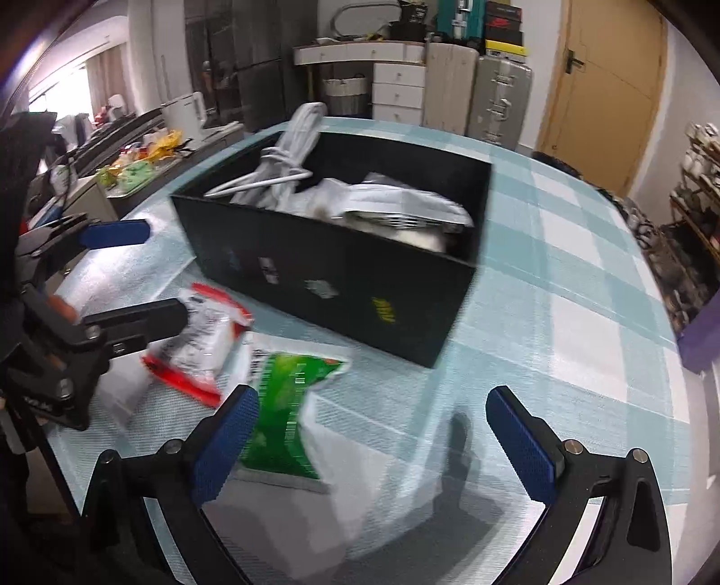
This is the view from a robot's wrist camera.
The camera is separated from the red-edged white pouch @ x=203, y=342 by 12 cm.
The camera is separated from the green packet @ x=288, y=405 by 12 cm.
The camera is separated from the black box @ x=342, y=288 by 12 cm.
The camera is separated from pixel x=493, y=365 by 15 cm.
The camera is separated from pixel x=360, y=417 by 13 cm.
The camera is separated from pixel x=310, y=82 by 155 cm.
